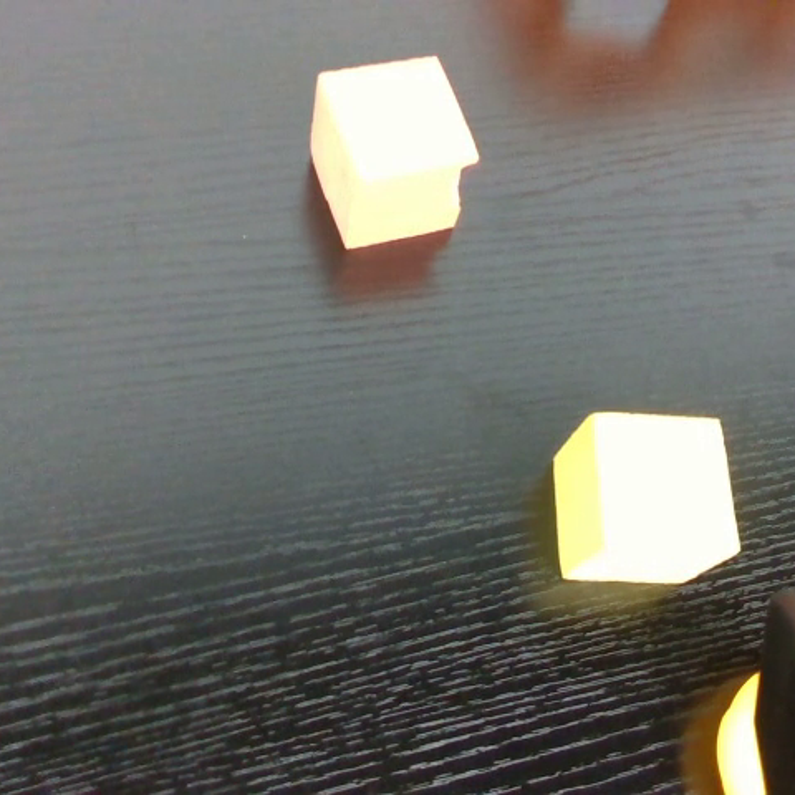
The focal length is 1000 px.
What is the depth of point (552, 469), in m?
0.295
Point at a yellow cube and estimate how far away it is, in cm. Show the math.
Position in the image: (645, 505)
Edge pixels: (555, 503), (730, 492)
Size in the image = sqrt((730 - 555)^2 + (503 - 492)^2) = 175 px
Actual size: about 4.9 cm
Distance = focal length * actual size / size in the image = 1000 * 4.9 / 175 = 28.0 cm
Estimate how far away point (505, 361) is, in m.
0.308
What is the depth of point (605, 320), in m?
0.322
